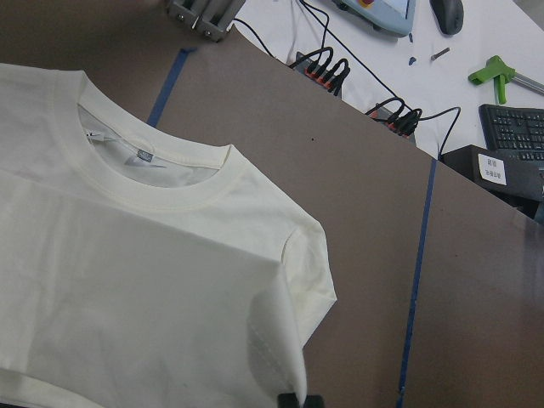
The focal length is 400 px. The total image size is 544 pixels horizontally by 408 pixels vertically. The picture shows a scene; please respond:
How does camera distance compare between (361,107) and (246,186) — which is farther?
(361,107)

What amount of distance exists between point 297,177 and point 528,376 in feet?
1.679

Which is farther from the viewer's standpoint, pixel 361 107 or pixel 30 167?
pixel 361 107

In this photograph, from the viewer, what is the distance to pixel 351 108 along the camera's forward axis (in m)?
0.549

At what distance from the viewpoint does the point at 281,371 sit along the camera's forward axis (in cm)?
18.7

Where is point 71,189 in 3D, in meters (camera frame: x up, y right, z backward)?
(0.016, -0.181, -0.356)

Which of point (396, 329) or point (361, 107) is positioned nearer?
point (396, 329)

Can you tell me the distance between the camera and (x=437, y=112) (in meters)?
0.806

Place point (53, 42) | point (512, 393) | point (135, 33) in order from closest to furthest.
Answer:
point (53, 42)
point (135, 33)
point (512, 393)

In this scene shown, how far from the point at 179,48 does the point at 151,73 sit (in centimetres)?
4.8

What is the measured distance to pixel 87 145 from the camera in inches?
14.58

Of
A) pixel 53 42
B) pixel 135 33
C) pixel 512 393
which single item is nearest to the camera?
pixel 53 42

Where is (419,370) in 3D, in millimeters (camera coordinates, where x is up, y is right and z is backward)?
(-215, 193, -519)

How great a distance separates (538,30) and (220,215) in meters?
1.179

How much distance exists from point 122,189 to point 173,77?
0.137 meters

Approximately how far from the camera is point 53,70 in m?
0.367

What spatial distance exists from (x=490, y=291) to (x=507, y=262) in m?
0.074

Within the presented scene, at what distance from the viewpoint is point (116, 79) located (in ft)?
1.298

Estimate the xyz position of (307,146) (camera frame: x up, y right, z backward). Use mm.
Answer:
(75, 44, -499)

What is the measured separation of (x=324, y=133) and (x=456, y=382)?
15.39 inches

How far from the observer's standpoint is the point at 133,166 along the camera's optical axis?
38.7 centimetres

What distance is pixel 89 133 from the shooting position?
373 millimetres

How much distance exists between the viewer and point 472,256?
61.7 cm
